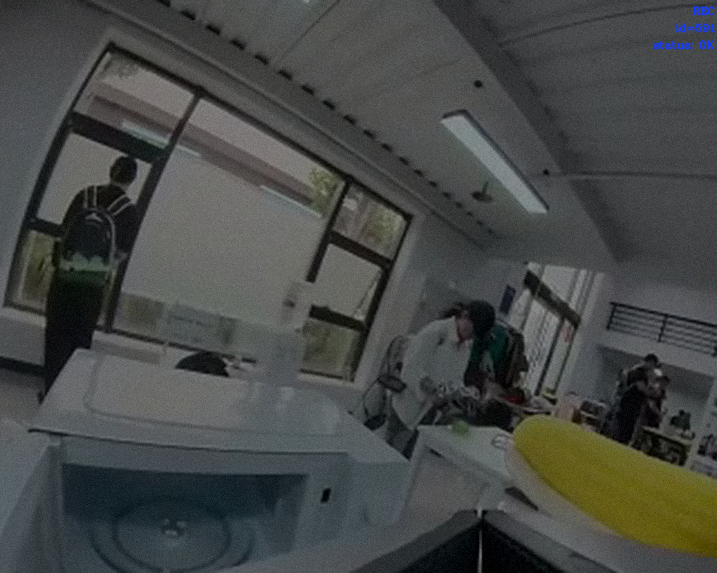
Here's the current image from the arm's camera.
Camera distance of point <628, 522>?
about 0.1m

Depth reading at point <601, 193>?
about 2.5m

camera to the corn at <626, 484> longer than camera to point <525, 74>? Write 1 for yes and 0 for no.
0

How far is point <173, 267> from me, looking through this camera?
about 3.2m

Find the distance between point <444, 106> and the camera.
about 2.5m

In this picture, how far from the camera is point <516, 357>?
about 4.6m

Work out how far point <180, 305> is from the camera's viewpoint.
about 2.8m

